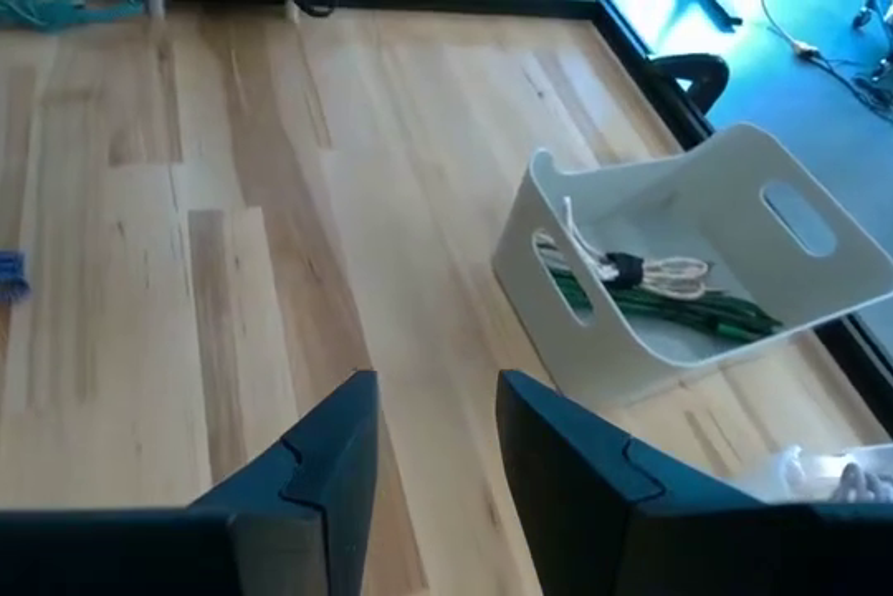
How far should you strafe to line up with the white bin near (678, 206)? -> About 0.203 meters to the right.
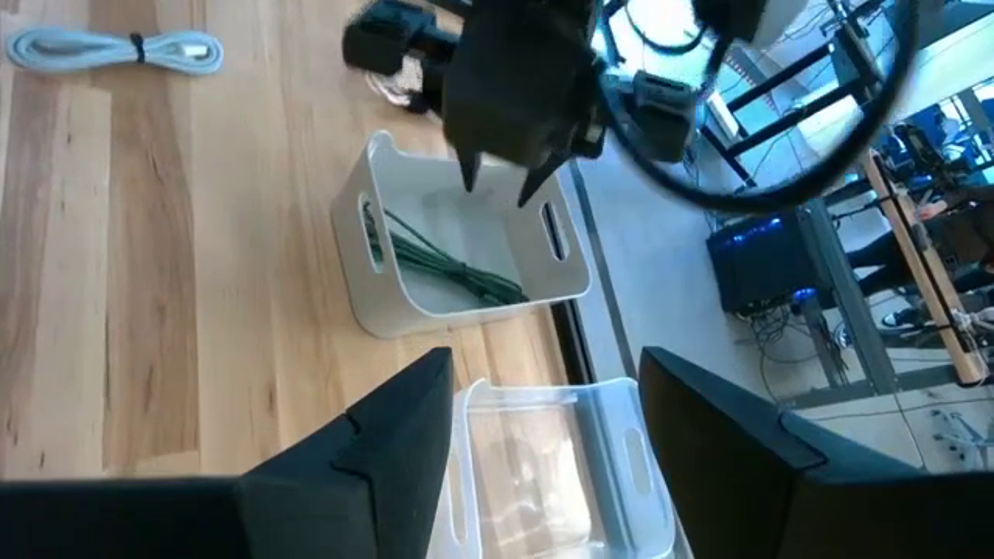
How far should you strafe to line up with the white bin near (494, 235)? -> About 0.022 meters to the left.
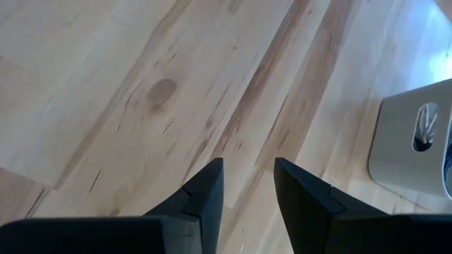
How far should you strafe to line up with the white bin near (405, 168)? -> About 0.184 meters to the right.
